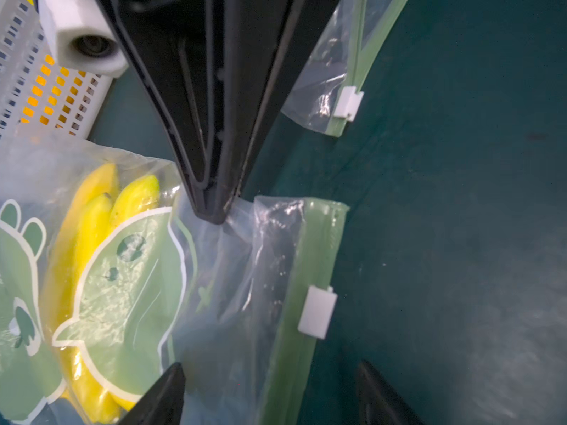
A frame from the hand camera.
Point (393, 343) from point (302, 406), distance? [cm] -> 5.5 centimeters
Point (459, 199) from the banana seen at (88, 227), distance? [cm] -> 21.9 centimeters
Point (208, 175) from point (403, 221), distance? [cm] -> 9.5 centimeters
